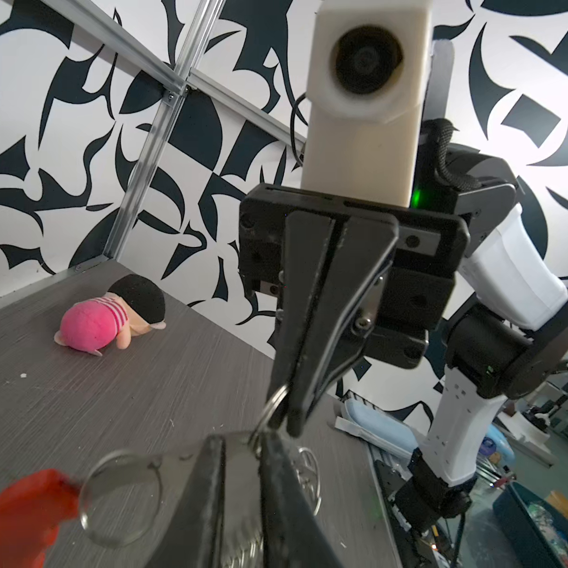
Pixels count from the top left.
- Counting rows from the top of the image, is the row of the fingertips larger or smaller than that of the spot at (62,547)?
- The row number is smaller for the fingertips.
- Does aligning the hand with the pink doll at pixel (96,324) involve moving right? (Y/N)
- N.
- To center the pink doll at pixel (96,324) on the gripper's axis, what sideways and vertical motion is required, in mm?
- Move the gripper 214 mm to the left and 196 mm down.
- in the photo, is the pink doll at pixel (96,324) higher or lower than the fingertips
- The pink doll at pixel (96,324) is higher in the photo.
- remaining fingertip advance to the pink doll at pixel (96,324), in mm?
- Roughly 340 mm ahead of the tips.
